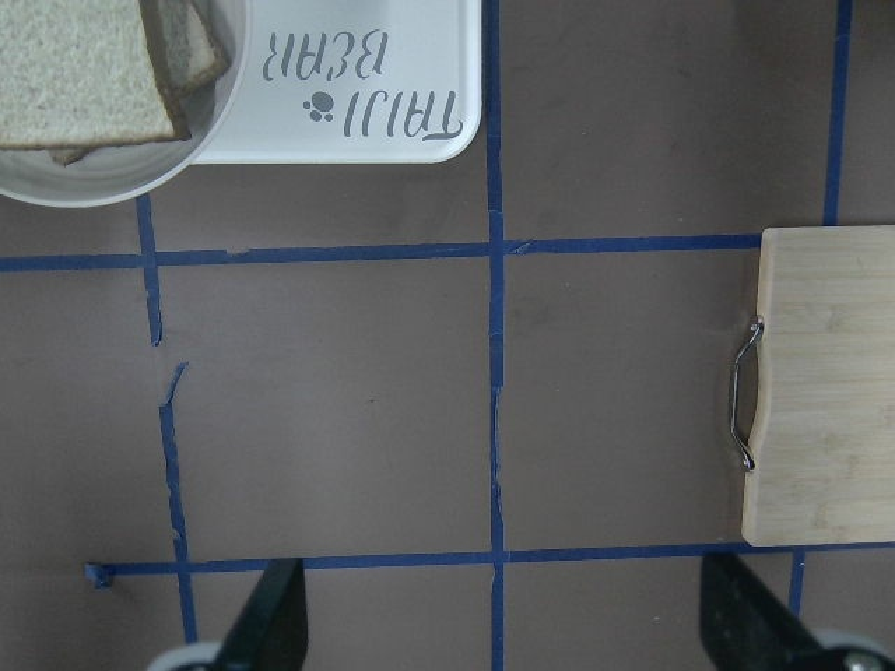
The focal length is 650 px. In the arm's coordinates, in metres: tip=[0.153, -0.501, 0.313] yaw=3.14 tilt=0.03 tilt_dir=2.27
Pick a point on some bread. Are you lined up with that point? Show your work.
Bread: pixel (86, 80)
Where the gripper would land: (460, 358)
Gap right in the image ≈ -0.179 m
Gap up in the image ≈ 0.163 m
Image right, in the arm's axes = (cos(yaw), sin(yaw)) = (cos(3.14), sin(3.14)) = (-1.000, 0.002)
Image up, in the arm's axes = (-sin(yaw), cos(yaw)) = (-0.002, -1.000)
Move = gap right × image right + gap up × image up = -0.179 × (-1.000, 0.002) + 0.163 × (-0.002, -1.000) = (0.179, -0.163) m
Target = tip + move = (0.153, -0.501) + (0.179, -0.163) = (0.332, -0.664) m
Distance to move = √(0.179² + (-0.163)²) = 0.242 m
Lined up (within 0.02 m)? 0.242 ≥ 0.02, so no
